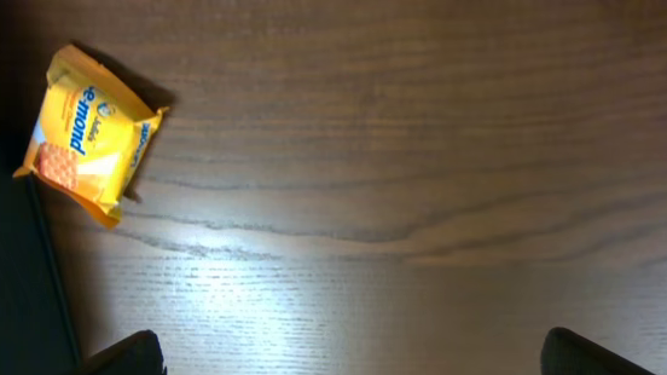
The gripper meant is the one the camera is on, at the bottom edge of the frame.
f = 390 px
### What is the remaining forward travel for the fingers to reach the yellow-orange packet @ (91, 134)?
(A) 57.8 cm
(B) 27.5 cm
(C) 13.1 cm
C

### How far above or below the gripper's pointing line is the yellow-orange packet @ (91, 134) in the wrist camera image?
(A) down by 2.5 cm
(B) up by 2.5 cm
B

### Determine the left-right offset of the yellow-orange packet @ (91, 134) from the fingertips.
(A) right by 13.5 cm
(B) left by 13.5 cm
B

